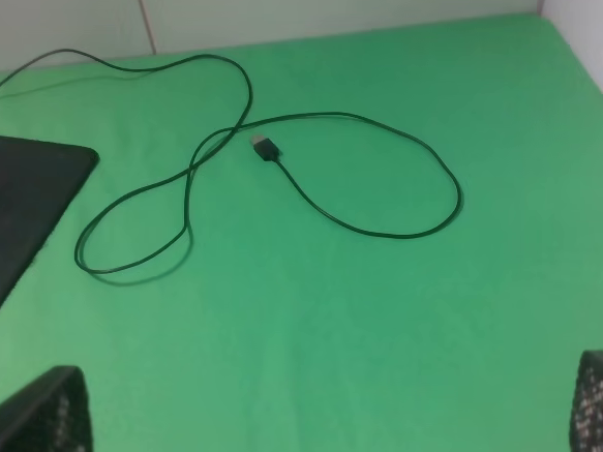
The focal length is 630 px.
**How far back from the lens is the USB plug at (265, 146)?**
Looks like 22.1 in.

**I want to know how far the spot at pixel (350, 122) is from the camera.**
The depth is 23.4 in.

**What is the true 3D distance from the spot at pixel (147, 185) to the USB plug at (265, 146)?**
That's roughly 4.2 in.

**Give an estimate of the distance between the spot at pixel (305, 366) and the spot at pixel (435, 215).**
My estimate is 6.8 in.

